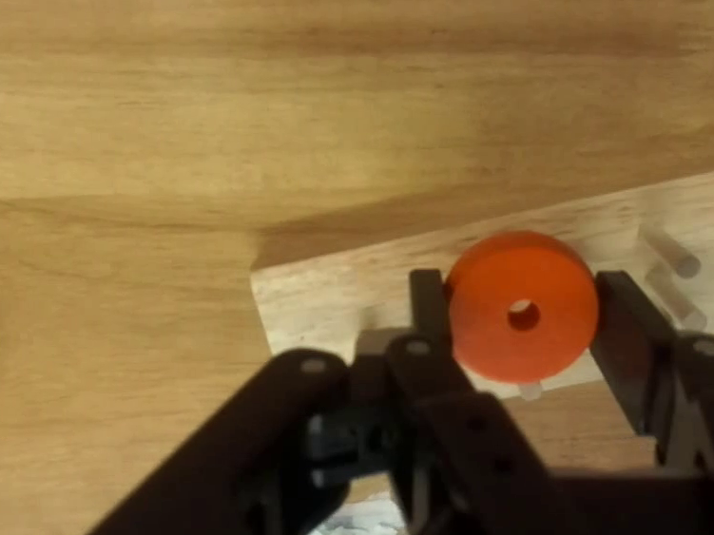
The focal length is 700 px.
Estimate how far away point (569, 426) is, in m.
0.21
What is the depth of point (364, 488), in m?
0.22
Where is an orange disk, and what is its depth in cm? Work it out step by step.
Location: (522, 285)
Opposite edges: (517, 232), (530, 382)
Span in pixels = sqrt((530 - 517)^2 + (382 - 232)^2) = 151 px
Physical span ≈ 3.5 cm
Distance = focal length * physical span / span in pixels = 700 * 3.5 / 151 = 16.2 cm
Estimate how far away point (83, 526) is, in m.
0.23
